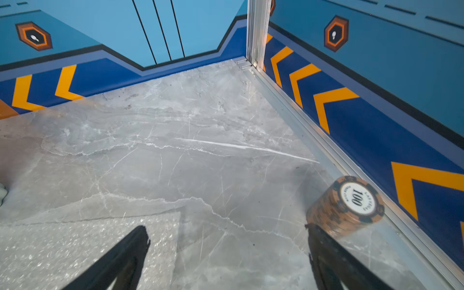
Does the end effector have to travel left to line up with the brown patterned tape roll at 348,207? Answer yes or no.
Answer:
No
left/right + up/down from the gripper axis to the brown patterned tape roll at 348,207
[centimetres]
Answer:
It's 10.3cm to the right and 2.1cm down.
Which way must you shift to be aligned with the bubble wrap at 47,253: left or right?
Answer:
Left, as far as I can tell.
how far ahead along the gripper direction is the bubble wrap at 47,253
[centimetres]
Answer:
About 5.1cm, forward only.
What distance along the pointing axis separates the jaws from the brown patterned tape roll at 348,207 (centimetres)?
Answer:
3.9cm.
